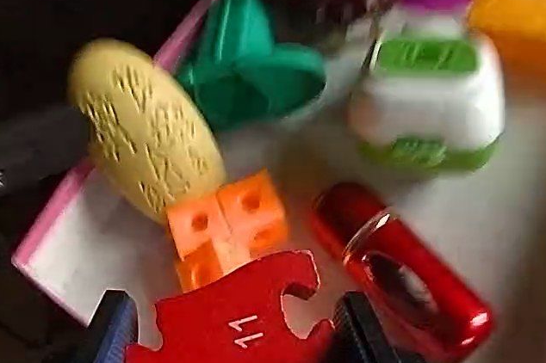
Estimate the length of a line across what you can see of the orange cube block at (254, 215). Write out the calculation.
Actual size ≈ 2.1 cm
Opposite edges: (228, 226), (283, 204)
Apparent size = √((283 - 228)² + (226 - 204)²) = 59 px
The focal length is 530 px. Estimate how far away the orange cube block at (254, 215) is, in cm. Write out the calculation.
Depth = focal length · actual size / apparent size = 530 · 2.1 / 59 = 18.9 cm
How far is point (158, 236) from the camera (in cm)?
22.1
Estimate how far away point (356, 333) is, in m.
0.101
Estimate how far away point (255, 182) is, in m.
0.197
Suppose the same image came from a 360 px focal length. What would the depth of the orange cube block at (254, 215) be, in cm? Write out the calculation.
Depth = focal length · actual size / apparent size = 360 · 2.1 / 59 = 12.8 cm
